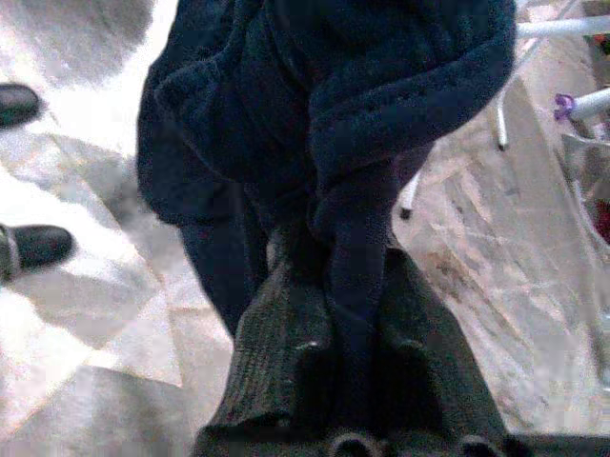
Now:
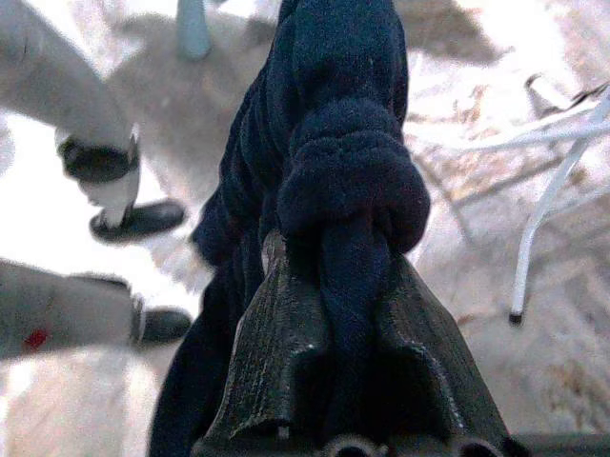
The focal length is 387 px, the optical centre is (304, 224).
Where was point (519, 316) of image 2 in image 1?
[410, 211]
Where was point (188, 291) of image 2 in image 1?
[61, 201]
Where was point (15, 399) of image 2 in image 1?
out of view
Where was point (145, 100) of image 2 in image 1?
out of view
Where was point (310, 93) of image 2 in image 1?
moved
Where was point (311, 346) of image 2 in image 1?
on the gripper
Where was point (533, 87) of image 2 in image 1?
out of view
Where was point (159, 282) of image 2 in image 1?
[19, 192]
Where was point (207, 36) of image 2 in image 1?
out of view
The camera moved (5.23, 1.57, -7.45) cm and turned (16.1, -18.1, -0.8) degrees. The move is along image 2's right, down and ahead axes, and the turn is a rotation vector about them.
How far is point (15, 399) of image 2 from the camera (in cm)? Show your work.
Same point in image 1: out of view, so can't triangulate
Depth by eye ≈ 68.3 cm
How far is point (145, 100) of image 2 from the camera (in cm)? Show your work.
Same point in image 1: out of view, so can't triangulate
Depth by eye ≈ 92.3 cm
